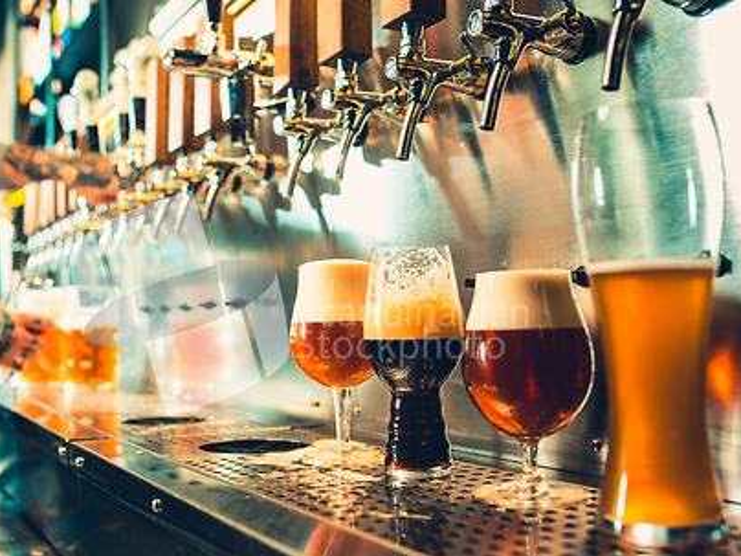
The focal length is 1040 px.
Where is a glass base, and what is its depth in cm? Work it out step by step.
Location: (666, 534)
Edge pixels: (606, 533), (727, 533)
Apparent size = 727 - 606 = 121 px
Actual size: about 6.3 cm
Distance from the camera = focal length * actual size / apparent size = 1040 * 6.3 / 121 = 54.1 cm
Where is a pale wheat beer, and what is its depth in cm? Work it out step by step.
Location: (657, 393)
Edge pixels: (652, 261), (664, 527)
Apparent size = sqrt((664 - 652)^2 + (527 - 261)^2) = 266 px
Actual size: about 14.0 cm
Distance from the camera = focal length * actual size / apparent size = 1040 * 14.0 / 266 = 54.7 cm
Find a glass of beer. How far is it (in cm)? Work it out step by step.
Location: (653, 309)
Edge pixels: (646, 107), (664, 544)
Apparent size = sqrt((664 - 646)^2 + (544 - 107)^2) = 437 px
Actual size: about 23.0 cm
Distance from the camera = focal length * actual size / apparent size = 1040 * 23.0 / 437 = 54.7 cm
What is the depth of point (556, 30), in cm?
76.3
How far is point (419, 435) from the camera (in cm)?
74.0
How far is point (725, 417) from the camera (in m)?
0.678
